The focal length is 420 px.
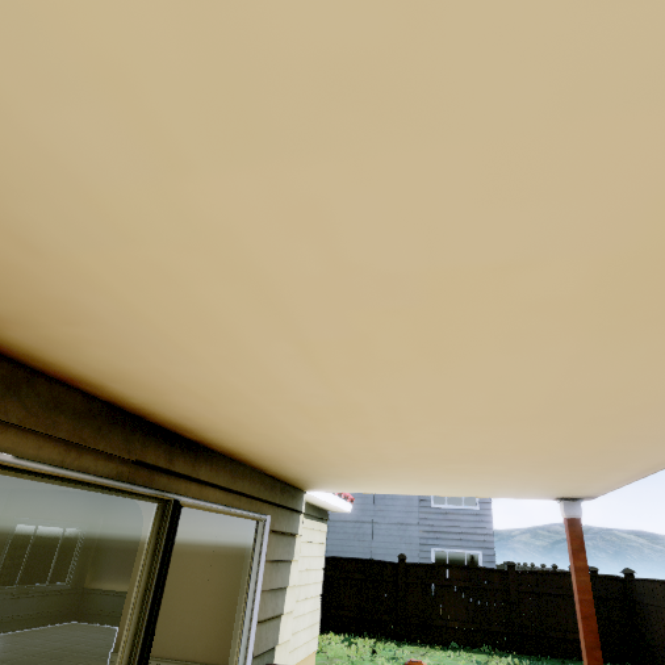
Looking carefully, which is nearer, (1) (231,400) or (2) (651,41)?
(2) (651,41)

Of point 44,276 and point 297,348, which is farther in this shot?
point 297,348

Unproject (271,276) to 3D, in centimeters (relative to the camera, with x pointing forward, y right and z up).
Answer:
(109, -15, 14)

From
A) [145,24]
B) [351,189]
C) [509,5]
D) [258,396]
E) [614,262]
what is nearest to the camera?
[509,5]

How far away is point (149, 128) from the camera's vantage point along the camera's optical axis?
0.74 m

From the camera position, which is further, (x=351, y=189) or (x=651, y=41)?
(x=351, y=189)

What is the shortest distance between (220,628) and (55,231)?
4.86 meters

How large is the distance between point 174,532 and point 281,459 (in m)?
0.91

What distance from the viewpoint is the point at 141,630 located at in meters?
2.35

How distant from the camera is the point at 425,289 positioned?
1080 millimetres

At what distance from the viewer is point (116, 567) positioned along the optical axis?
10.1 meters

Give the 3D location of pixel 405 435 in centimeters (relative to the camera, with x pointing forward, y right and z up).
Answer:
(236, 42, -60)

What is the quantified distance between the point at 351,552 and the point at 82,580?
10677 mm

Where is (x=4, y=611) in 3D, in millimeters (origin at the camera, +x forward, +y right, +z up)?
(8363, -6478, -5561)

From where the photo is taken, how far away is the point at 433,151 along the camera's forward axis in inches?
28.6

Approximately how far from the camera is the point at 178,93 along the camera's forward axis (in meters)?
0.69

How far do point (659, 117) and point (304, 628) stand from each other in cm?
930

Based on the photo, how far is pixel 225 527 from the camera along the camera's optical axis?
16.2 feet

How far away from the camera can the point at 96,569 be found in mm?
10241

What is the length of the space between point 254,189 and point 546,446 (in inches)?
88.4

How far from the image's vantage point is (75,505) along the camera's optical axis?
10.1 metres

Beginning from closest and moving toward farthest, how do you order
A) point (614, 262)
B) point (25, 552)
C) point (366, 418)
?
point (614, 262) < point (366, 418) < point (25, 552)

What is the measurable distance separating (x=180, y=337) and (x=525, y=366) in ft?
3.89
